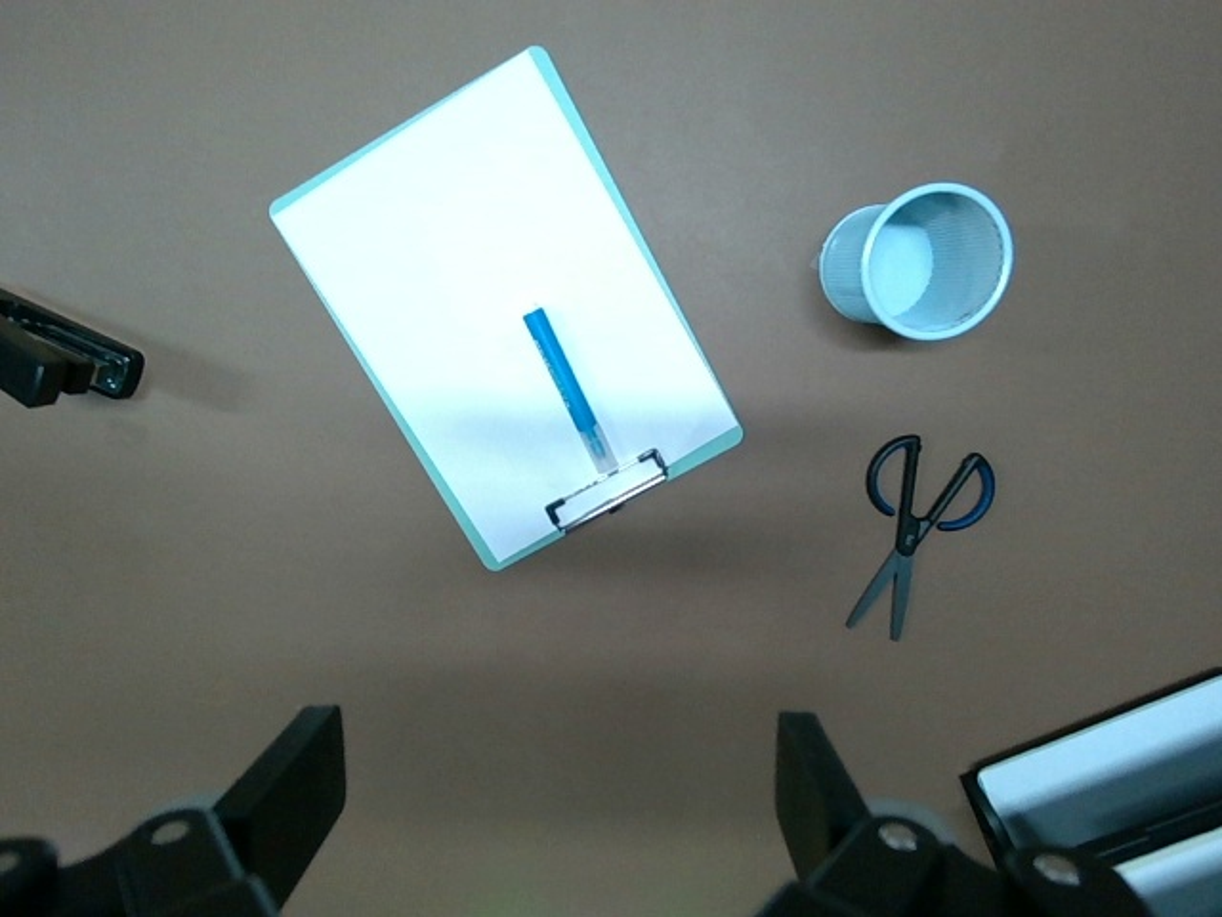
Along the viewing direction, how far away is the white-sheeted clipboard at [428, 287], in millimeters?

527 mm

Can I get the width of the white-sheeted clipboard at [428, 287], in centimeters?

22.3 cm

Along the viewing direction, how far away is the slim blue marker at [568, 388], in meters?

0.531 m

